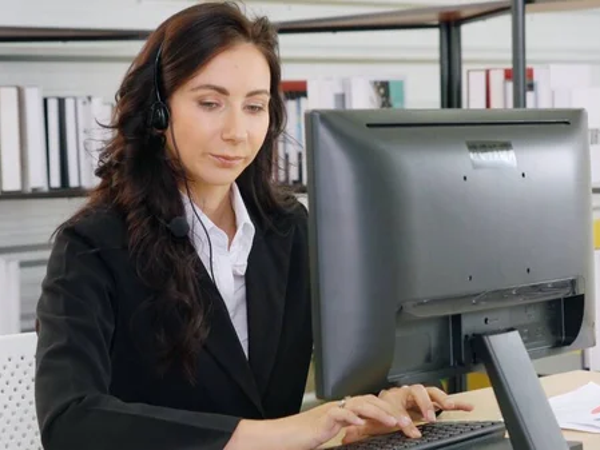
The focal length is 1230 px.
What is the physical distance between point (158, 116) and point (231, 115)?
13 centimetres

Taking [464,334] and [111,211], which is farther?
[111,211]

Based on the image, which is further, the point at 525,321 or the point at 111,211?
the point at 111,211

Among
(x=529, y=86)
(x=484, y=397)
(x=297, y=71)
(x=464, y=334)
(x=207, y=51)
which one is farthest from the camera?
(x=297, y=71)

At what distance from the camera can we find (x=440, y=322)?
1.43 m

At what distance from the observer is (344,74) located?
4.99 m

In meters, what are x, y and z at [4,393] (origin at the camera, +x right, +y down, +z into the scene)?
(-0.47, 0.27, 1.98)

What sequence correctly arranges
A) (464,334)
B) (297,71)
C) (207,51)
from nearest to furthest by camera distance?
(464,334) < (207,51) < (297,71)

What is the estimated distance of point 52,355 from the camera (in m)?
1.62

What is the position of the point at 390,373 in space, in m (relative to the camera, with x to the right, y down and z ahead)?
(0.10, 0.17, 1.39)

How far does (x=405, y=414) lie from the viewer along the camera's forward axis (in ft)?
5.39

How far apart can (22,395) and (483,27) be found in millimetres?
4008

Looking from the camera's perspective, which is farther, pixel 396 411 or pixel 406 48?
pixel 406 48

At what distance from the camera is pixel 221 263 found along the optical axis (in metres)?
1.89

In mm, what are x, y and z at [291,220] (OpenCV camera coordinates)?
(-13, -7, 2020)

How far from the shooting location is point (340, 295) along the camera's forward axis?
1.33 metres

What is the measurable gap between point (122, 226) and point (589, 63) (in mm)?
4753

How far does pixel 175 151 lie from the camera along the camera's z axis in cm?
185

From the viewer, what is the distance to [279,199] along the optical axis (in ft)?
6.74

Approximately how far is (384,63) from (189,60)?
11.2 feet

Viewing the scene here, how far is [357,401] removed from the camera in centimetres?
152

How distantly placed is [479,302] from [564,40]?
4.82m

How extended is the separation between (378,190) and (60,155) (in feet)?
8.02
